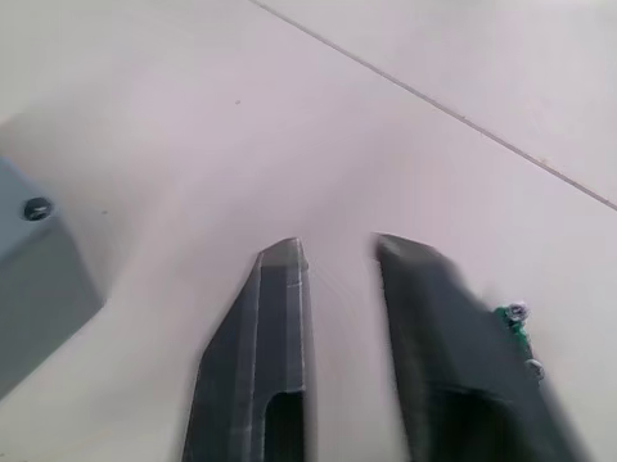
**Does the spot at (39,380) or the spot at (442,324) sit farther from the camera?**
The spot at (39,380).

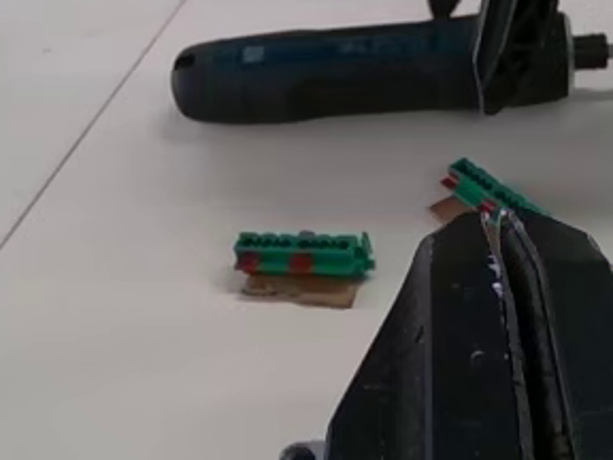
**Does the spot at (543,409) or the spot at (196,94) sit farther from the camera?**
The spot at (196,94).

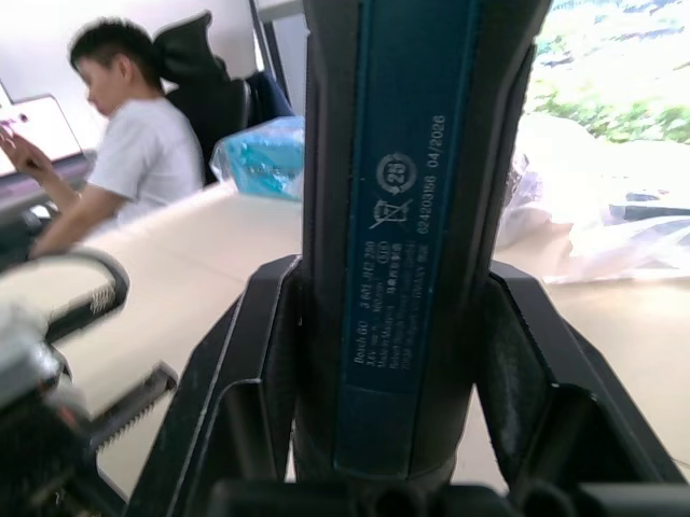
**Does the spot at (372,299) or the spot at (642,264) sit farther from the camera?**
The spot at (642,264).

